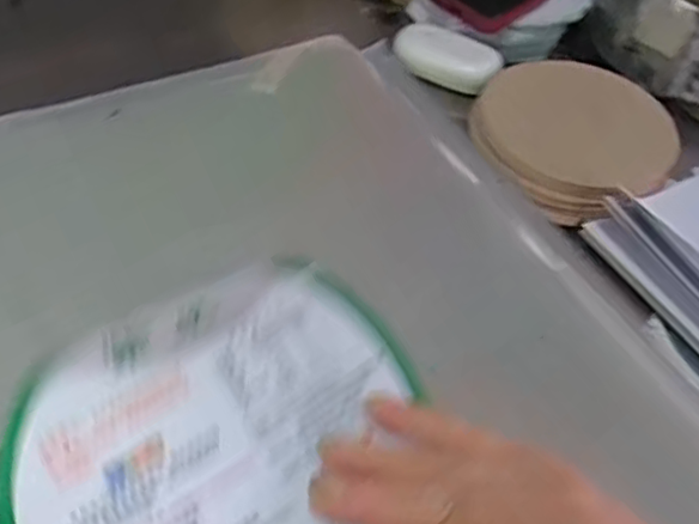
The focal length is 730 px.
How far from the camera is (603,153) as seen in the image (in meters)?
0.620

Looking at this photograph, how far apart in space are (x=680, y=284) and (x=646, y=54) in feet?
0.804

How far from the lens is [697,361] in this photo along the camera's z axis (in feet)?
1.579

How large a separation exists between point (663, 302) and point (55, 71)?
1.887 ft

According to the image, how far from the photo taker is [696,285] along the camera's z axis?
0.479m

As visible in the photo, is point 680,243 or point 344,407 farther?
point 680,243

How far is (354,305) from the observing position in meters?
0.289

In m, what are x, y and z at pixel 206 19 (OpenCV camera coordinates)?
(-0.141, -0.239, 0.725)

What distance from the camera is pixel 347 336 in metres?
0.284

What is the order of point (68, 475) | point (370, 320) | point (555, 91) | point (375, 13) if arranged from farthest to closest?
point (375, 13)
point (555, 91)
point (370, 320)
point (68, 475)

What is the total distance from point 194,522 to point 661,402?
0.348 metres

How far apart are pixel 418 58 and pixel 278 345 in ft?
1.466

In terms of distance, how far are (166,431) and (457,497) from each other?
9.9cm

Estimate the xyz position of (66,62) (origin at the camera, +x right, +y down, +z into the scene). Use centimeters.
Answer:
(-27.2, -19.1, 70.5)

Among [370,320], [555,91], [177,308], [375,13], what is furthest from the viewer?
[375,13]

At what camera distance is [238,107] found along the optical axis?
58.6cm

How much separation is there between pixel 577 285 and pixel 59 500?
38.8 centimetres

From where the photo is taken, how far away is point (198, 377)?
0.260 m

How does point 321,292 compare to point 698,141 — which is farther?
point 698,141

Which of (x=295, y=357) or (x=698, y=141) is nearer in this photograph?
(x=295, y=357)

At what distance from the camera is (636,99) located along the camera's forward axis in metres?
0.594

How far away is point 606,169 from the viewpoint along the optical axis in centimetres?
62.3

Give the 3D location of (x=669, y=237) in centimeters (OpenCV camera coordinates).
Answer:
(21.1, -1.6, 48.3)
